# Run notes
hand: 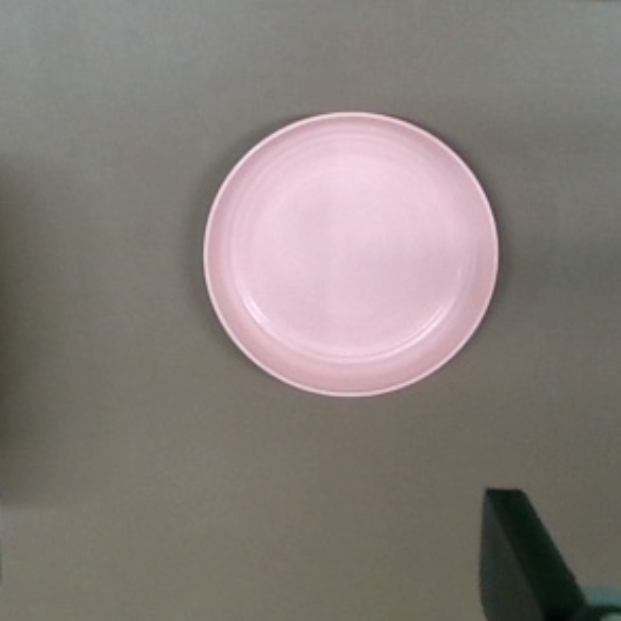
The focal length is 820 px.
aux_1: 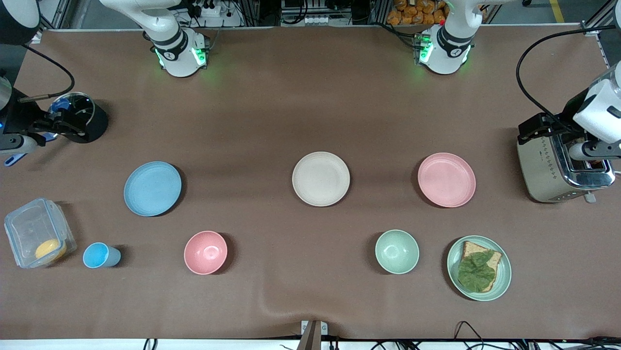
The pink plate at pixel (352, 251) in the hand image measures 0.202 metres across.
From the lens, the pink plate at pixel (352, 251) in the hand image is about 0.577 metres away.
